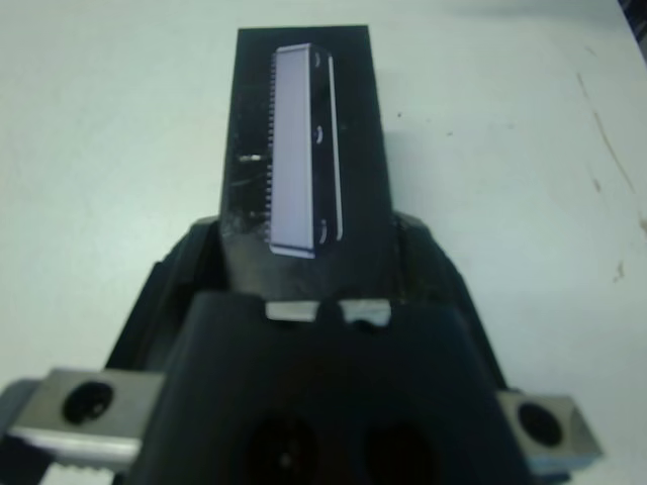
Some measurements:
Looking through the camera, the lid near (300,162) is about 0.10 m away.
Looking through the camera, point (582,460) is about 0.05 m away.
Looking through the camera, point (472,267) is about 0.16 m away.
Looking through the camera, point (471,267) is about 0.16 m away.
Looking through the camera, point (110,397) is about 0.05 m away.
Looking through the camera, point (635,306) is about 0.15 m away.
